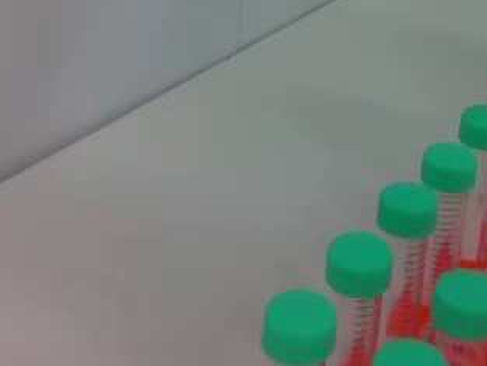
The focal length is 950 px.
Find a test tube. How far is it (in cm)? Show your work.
Location: (301, 316)
Edges: (265, 353), (332, 353)
Span in pixels = 332 - 265 = 67 px
Physical span: about 1.9 cm
Distance from the camera = focal length * physical span / span in pixels = 950 * 1.9 / 67 = 26.9 cm
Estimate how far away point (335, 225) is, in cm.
51.3
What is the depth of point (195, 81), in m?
0.656
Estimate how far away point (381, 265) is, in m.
0.293
